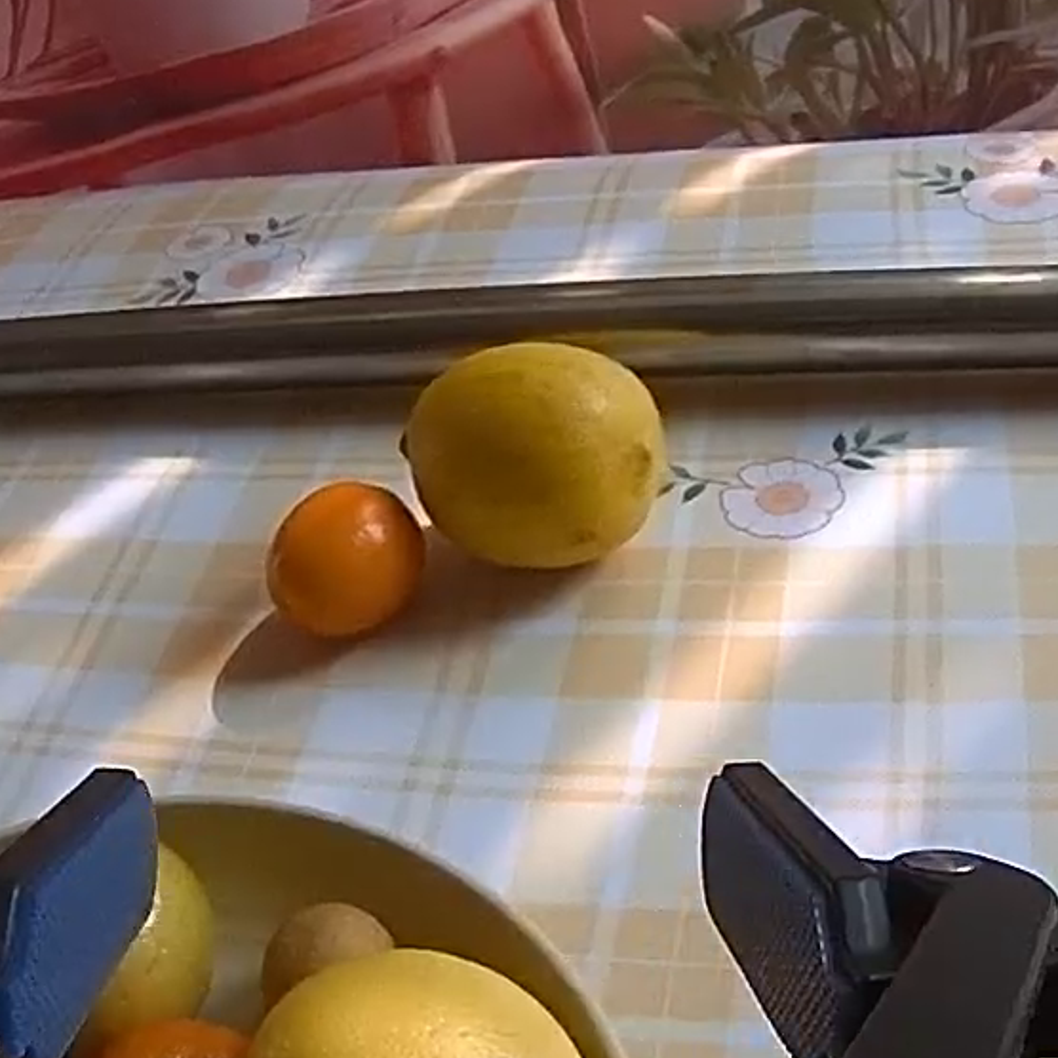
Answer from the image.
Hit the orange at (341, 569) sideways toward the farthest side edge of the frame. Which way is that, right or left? Right.
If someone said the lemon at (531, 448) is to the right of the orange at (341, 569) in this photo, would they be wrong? No.
